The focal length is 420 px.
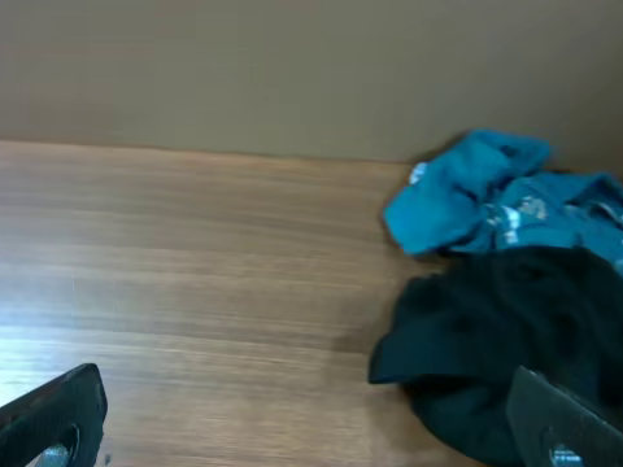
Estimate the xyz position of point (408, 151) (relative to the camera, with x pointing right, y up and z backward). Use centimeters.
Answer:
(11.8, 10.0, -51.1)

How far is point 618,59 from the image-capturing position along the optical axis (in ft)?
1.30

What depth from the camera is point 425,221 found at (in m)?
0.46

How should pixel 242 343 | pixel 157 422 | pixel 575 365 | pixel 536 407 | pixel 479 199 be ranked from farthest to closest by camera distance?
pixel 479 199 > pixel 242 343 > pixel 157 422 > pixel 575 365 > pixel 536 407

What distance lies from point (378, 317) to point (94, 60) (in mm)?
382

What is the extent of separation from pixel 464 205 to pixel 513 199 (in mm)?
51

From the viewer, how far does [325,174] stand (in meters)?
0.51

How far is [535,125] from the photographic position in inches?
18.47

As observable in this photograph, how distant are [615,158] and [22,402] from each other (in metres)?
0.62

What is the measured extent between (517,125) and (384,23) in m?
0.20

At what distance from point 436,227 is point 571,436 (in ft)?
1.29

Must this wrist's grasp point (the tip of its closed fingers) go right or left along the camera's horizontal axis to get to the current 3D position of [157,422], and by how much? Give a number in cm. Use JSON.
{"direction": "left", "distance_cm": 13.3}

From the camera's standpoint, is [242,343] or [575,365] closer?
[575,365]

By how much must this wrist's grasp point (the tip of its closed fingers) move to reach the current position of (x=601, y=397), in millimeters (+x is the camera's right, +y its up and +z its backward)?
(194, -76, -183)

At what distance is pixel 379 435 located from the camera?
36.5 centimetres

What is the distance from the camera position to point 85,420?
8.6cm

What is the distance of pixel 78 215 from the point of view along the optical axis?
0.47m

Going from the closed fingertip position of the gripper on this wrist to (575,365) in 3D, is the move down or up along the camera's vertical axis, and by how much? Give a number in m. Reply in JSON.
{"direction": "down", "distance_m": 0.054}

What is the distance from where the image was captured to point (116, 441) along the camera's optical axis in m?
0.35

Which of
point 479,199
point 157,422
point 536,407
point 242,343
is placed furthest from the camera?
point 479,199

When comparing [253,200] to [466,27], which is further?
[253,200]

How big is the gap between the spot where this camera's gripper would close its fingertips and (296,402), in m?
0.30

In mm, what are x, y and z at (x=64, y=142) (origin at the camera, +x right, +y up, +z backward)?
(-305, 113, -519)

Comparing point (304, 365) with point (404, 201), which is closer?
point (304, 365)

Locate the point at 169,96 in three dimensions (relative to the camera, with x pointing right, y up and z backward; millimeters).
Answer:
(-153, 148, -455)

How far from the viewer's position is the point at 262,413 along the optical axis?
37.0cm

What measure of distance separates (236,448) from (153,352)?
116 mm
